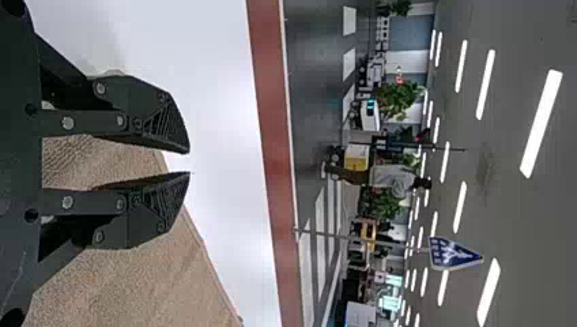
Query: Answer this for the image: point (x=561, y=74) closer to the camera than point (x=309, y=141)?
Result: Yes
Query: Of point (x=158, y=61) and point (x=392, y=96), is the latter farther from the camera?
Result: Yes
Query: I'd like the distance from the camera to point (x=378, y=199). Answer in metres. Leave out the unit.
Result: 10.35
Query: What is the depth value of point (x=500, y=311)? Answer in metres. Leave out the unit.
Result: 4.07
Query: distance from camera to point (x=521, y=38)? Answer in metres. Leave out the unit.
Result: 4.08
